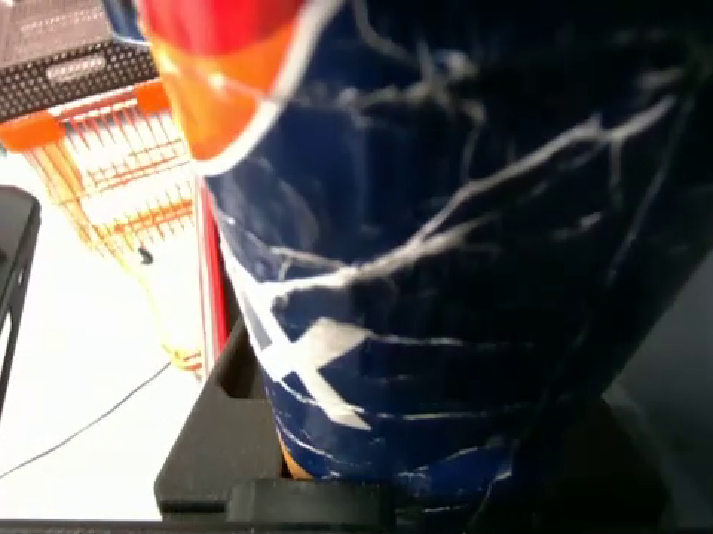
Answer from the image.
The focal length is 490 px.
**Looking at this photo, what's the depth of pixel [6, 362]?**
~37.9 centimetres

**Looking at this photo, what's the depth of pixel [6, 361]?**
~37.9 centimetres

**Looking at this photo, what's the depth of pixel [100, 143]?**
~69.8 centimetres

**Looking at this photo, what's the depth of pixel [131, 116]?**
~68.5 centimetres

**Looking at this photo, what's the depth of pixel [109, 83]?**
~64.7 centimetres

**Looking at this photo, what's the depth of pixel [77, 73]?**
~62.3 centimetres

